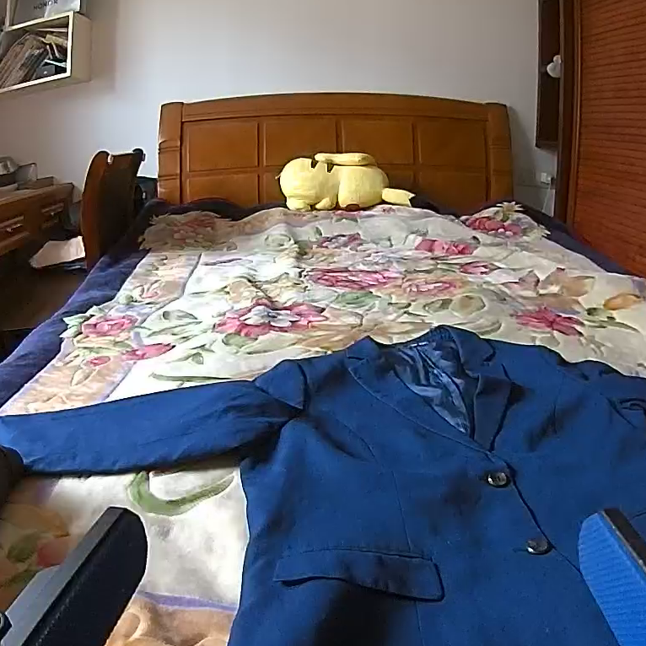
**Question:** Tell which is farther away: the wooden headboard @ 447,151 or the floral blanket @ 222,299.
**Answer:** wooden headboard

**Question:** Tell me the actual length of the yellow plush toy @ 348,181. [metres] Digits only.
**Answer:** 0.38

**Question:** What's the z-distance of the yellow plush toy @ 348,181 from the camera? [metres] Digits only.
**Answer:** 1.69

